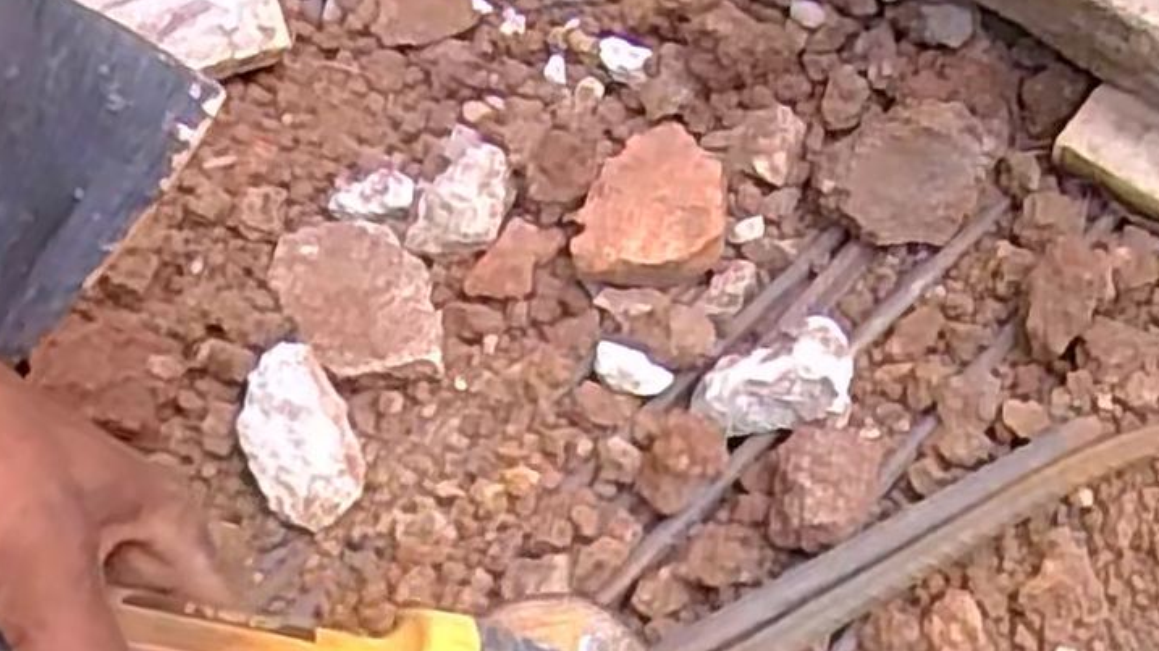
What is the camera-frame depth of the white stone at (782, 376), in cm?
57.1
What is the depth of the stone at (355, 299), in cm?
62.7
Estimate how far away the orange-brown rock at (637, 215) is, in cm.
63.7
